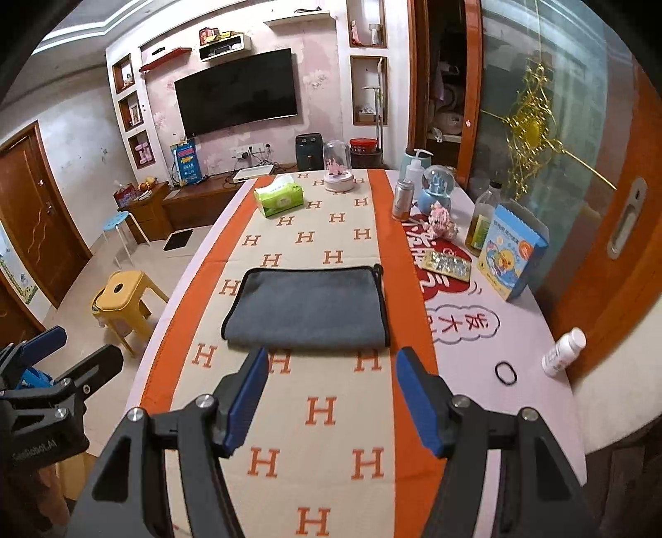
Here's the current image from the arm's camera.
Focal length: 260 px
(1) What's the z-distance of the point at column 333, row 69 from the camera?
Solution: The distance between the lens and the point at column 333, row 69 is 1.490 m.
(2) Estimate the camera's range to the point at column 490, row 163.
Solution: The distance between the camera and the point at column 490, row 163 comes out to 0.665 m.
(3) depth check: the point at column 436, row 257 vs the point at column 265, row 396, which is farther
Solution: In this photo, of the point at column 436, row 257 and the point at column 265, row 396, the more distant one is the point at column 436, row 257.
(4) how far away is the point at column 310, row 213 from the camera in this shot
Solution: The camera sees the point at column 310, row 213 at a depth of 0.737 m.
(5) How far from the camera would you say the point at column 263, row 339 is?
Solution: Measured from the camera, the point at column 263, row 339 is 0.418 m away.
